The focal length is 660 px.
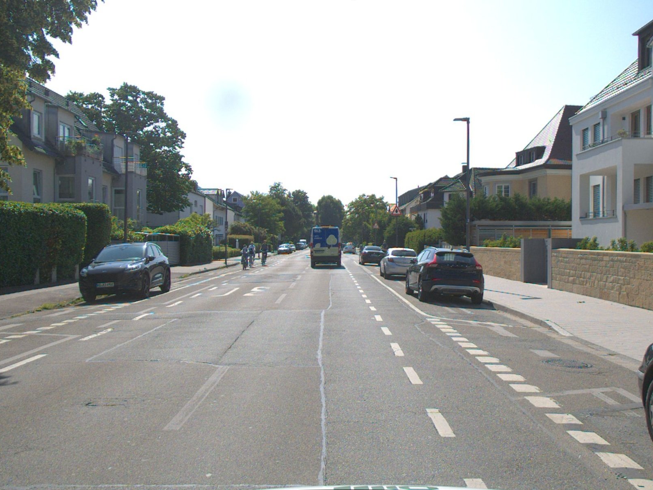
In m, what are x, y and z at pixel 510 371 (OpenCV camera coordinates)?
(2.31, 1.51, 8.19)

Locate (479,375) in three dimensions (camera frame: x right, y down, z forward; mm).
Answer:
(1845, 1497, 7906)

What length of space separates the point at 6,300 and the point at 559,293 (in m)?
16.2

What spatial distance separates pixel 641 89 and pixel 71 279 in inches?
988

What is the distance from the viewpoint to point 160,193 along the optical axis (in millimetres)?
59045

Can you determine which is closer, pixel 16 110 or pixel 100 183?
pixel 16 110

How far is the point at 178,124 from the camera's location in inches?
2373

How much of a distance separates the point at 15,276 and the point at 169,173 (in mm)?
37082

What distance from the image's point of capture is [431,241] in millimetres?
48614

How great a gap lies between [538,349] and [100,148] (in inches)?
1412

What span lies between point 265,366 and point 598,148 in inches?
973

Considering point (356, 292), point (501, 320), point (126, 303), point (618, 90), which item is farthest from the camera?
point (618, 90)

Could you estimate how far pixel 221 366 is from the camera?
850 cm

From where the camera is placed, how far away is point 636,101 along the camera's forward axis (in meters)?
28.5

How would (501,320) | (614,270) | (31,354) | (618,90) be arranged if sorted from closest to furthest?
(31,354) < (501,320) < (614,270) < (618,90)

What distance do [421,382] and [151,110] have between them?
55984 millimetres

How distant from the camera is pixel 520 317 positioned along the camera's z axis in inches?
597

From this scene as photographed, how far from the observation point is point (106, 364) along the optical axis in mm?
8813

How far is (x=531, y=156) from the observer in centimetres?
5341

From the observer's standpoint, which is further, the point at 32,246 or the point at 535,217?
the point at 535,217

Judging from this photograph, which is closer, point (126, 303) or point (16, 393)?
point (16, 393)

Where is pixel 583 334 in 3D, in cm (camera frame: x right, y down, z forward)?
(477, 158, 1208)

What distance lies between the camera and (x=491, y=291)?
20.9m
